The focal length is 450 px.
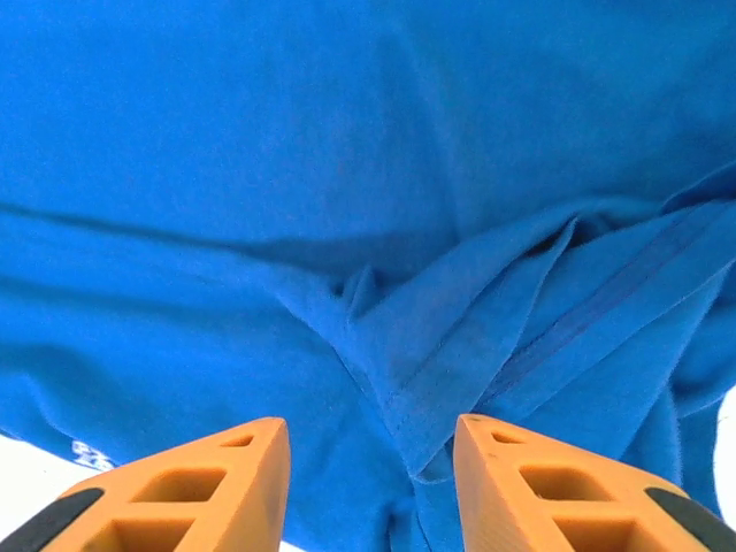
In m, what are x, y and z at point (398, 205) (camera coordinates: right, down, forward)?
(0.012, -0.028, 0.183)

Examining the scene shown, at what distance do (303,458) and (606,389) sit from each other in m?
0.13

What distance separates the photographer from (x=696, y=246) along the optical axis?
0.459 feet

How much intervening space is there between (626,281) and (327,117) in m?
0.13

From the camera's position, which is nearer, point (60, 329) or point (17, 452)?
point (60, 329)

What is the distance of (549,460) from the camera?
0.07 metres

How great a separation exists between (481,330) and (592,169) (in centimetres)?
7.3

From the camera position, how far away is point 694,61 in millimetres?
155

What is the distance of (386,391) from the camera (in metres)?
0.15

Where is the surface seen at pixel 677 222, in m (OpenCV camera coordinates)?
(0.100, -0.017, 0.145)

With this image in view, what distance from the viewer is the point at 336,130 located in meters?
0.19

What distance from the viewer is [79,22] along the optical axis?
0.705ft

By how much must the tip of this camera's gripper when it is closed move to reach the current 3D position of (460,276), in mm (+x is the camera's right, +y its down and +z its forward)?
(32, -34, 67)

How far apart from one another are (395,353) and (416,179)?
0.07 metres

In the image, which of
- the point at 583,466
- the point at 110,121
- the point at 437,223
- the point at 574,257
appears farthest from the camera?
the point at 110,121

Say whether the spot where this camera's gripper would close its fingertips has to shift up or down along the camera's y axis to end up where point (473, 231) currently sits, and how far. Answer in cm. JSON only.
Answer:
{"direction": "up", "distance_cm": 5.1}

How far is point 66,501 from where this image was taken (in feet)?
0.20

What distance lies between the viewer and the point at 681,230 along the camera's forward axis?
14.4 cm

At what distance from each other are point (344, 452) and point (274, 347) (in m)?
0.06

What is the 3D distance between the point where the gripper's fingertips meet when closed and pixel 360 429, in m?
0.10

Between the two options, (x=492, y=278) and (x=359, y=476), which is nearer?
(x=492, y=278)

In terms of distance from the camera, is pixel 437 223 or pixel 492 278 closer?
pixel 492 278

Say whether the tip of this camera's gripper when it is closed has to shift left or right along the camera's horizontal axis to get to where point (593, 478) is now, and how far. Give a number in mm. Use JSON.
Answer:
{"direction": "right", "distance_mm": 33}

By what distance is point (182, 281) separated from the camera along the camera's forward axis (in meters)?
0.21

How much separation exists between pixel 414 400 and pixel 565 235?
0.249 ft

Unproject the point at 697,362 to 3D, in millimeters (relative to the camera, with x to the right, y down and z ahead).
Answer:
(113, 30, 155)

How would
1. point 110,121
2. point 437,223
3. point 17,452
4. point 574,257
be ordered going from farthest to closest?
point 17,452 > point 110,121 > point 437,223 > point 574,257
